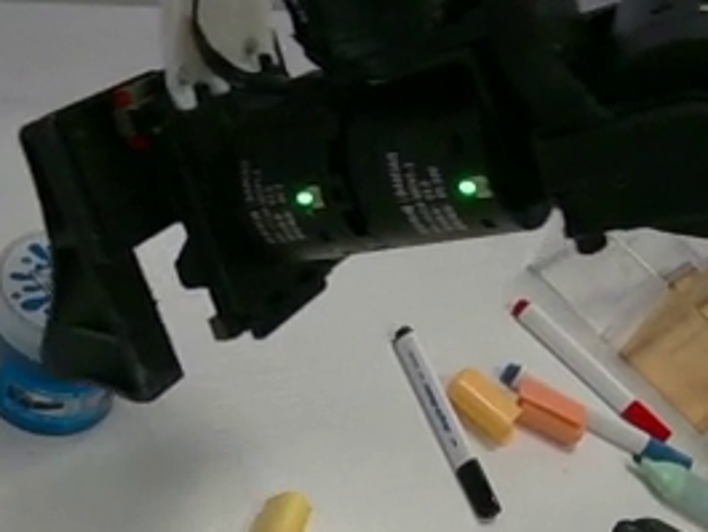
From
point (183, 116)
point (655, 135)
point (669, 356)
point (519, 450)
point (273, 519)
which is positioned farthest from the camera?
point (669, 356)

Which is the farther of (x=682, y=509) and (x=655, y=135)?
(x=682, y=509)

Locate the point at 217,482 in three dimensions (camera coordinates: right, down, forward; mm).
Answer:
(-64, 101, 480)

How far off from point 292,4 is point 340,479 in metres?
0.27

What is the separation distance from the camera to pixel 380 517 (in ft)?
1.64

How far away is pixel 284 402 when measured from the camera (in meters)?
0.53

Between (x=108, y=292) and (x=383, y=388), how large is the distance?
9.65 inches

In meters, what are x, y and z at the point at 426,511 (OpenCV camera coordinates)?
(0.036, 0.123, 0.512)

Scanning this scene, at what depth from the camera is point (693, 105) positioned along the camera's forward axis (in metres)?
0.27

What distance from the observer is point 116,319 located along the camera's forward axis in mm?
348

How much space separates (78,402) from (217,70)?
172 millimetres

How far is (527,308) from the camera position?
0.65 m

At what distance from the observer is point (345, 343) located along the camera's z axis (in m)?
0.58

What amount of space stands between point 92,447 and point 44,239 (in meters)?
0.10

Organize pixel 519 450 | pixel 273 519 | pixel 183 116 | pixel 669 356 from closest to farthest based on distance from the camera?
pixel 183 116
pixel 273 519
pixel 519 450
pixel 669 356

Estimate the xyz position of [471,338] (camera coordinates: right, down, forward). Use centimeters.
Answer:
(6.9, 4.3, 61.7)

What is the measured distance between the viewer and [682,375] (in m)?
0.65

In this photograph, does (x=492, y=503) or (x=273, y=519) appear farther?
(x=492, y=503)

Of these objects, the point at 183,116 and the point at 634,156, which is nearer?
the point at 634,156

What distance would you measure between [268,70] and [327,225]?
0.07 metres

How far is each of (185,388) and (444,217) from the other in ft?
0.77

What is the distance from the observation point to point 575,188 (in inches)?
11.28

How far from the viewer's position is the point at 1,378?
1.468ft
